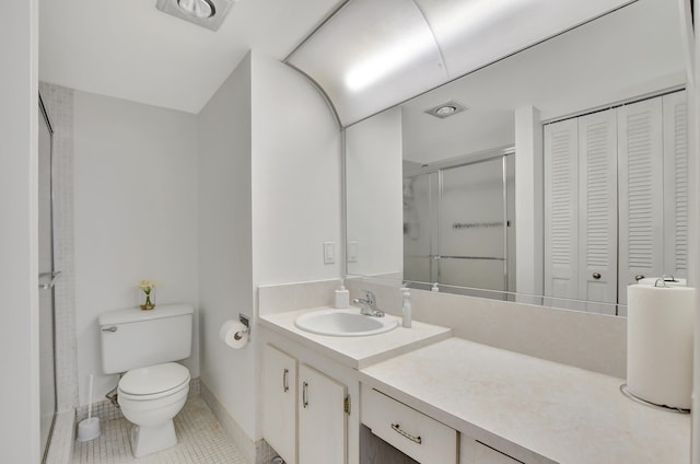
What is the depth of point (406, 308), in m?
1.50
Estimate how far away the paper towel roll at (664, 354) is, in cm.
83.8
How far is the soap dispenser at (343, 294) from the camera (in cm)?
186.8
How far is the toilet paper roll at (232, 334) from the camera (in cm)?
177.1
